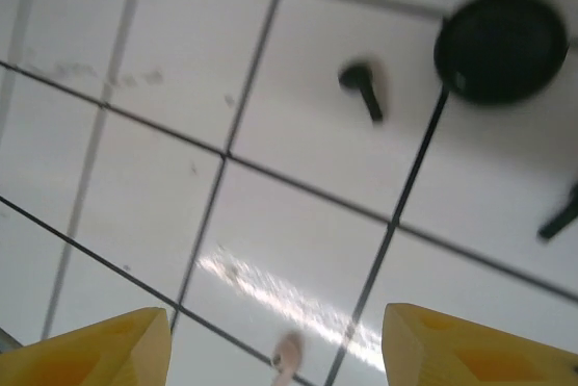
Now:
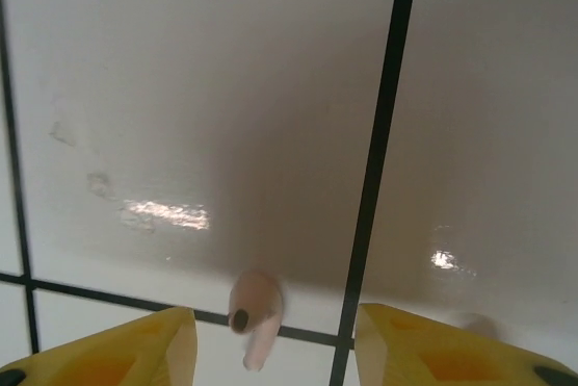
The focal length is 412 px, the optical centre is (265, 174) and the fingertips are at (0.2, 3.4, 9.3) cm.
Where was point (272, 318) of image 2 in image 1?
[292, 367]
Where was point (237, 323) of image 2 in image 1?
[275, 361]
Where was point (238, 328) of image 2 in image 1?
[275, 363]
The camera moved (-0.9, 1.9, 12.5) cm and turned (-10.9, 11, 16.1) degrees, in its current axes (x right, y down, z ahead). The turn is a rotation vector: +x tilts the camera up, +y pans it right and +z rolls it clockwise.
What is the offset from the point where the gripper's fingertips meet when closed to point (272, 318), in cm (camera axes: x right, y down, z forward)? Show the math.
Same point in image 1: (292, 367)
Lens distortion: small
With the camera's turn undone = (292, 367) rotated by (10.9, -11, -16.1) degrees = (253, 275)
Parallax in y = 275 - 318 = -43 px
Pixels from centre = 275 - 174 = 101 px
Depth = (focal length * move down - pixels from centre * move ahead) / parallax = (412 * 1.9 - 101 * 12.5) / (-43) = (782.8 - 1262.5) / (-43) = -479.7 / (-43) = 11.2 cm
Right of the camera = (x - centre x) * depth / focal length = (272 - 265) * 11.2 / 412 = 0.2 cm
Down from the camera = (y - centre y) * depth / focal length = (318 - 174) * 11.2 / 412 = 3.9 cm
From the fingertips = (right, down, depth) - fingertips = (0.2, 3.9, 11.2) - (0.2, 3.4, 9.3) = (0.0, 0.5, 1.9) cm
If I closed now, would that point be between the fingertips? maybe
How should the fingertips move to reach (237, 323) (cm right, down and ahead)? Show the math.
Same point in image 1: (275, 361)
Lens distortion: small
With the camera's turn undone = (275, 361) rotated by (10.9, -11, -16.1) degrees = (236, 276)
Parallax in y = 276 - 323 = -47 px
Pixels from centre = 276 - 174 = 102 px
Depth = (focal length * move down - pixels from centre * move ahead) / parallax = (412 * 1.9 - 102 * 12.5) / (-47) = (782.8 - 1275) / (-47) = -492.2 / (-47) = 10.5 cm
Right of the camera = (x - centre x) * depth / focal length = (237 - 265) * 10.5 / 412 = -0.7 cm
Down from the camera = (y - centre y) * depth / focal length = (323 - 174) * 10.5 / 412 = 3.8 cm
From the fingertips = (right, down, depth) - fingertips = (-0.7, 3.8, 10.5) - (0.2, 3.4, 9.3) = (-0.9, 0.4, 1.2) cm
If I closed now, would that point be between the fingertips? maybe
